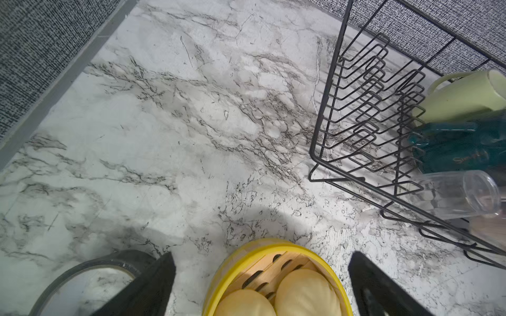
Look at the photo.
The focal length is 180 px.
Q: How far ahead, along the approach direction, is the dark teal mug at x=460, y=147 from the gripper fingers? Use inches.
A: Around 7.3 inches forward.
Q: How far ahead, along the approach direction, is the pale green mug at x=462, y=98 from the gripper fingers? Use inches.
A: Around 9.4 inches forward.
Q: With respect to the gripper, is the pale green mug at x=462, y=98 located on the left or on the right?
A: Hmm, right.
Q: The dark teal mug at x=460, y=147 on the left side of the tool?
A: Nope
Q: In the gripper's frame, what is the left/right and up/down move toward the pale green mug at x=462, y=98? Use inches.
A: Move the gripper 13.3 inches right and 1.8 inches up.
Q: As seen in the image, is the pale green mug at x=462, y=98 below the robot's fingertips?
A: Nope.
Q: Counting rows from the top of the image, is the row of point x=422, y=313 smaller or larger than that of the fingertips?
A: The row number is larger for point x=422, y=313.
